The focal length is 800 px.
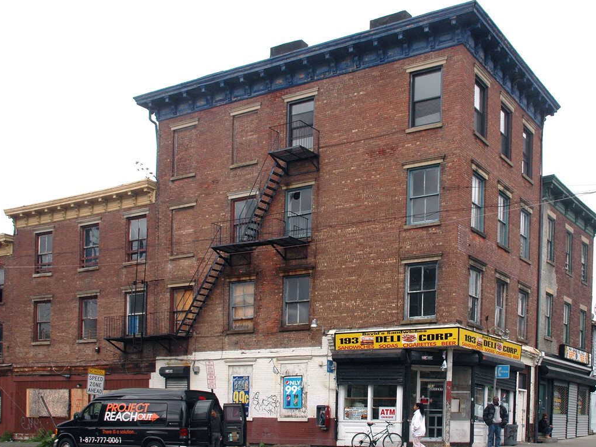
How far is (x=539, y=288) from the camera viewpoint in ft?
105

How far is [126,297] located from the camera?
33521 mm

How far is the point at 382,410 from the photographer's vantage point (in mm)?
25755

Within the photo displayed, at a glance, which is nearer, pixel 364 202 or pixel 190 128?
pixel 364 202

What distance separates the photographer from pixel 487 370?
27.0 meters

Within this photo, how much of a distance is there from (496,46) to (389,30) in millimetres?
3932

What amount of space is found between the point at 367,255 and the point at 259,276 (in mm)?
4664

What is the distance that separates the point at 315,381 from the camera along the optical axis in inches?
1081

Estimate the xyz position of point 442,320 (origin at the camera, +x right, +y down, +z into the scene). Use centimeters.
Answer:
(453, 305, 2498)

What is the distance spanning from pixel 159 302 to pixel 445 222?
12771 millimetres

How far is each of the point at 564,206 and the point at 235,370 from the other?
16446 mm

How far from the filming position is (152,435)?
22887mm

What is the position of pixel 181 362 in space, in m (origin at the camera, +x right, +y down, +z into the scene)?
(-4.54, 5.43, 31.16)

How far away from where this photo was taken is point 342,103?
28396 mm

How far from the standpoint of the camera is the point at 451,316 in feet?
81.5

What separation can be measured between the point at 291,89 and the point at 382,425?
1261 centimetres

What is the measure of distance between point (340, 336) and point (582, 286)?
651 inches

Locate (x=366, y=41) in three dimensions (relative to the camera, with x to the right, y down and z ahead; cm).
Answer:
(238, -630, 2752)

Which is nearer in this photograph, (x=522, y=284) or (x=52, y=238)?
(x=522, y=284)

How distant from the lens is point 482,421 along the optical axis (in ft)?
87.3

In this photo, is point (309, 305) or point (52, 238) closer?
point (309, 305)
